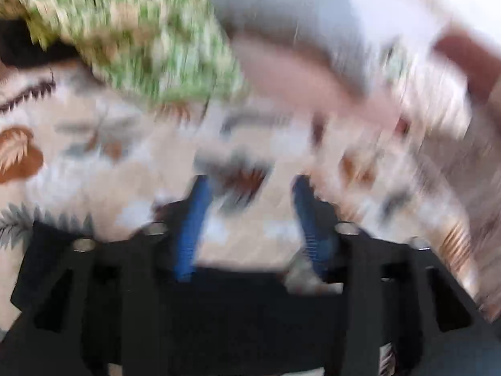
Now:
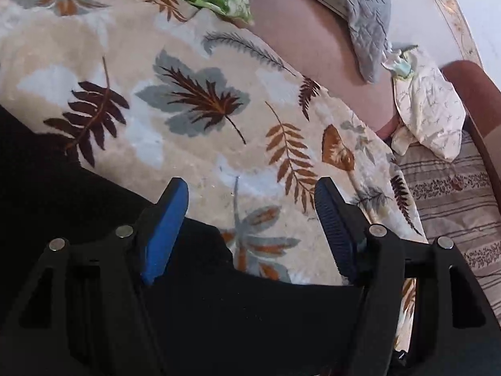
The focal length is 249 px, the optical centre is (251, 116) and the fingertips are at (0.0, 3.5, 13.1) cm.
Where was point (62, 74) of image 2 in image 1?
[140, 206]
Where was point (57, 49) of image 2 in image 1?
[130, 191]
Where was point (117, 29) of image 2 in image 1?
[158, 153]
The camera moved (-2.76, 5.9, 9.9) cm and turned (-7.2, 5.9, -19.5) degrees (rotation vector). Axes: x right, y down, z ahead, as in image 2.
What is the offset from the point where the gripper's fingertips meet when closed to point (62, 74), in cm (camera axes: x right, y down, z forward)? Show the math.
Same point in image 1: (140, 206)
Lens distortion: too large to triangulate
Depth ≈ 16.7 cm
Right of the camera ≈ -16.3 cm
Down from the camera ≈ -3.6 cm
From the fingertips = (right, down, depth) − fingertips = (-16.3, -3.6, 16.7) − (0.0, 3.5, 13.1) = (-16.3, -7.1, 3.6) cm
If I closed now, would that point be between the fingertips? no
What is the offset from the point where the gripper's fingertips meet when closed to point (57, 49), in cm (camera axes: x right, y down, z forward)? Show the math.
Same point in image 1: (130, 191)
Lens distortion: too large to triangulate
Depth ≈ 16.0 cm
Right of the camera ≈ -16.6 cm
Down from the camera ≈ -5.7 cm
From the fingertips = (right, down, depth) − fingertips = (-16.6, -5.7, 16.0) − (0.0, 3.5, 13.1) = (-16.6, -9.2, 2.9) cm
If I closed now, would that point be between the fingertips? no
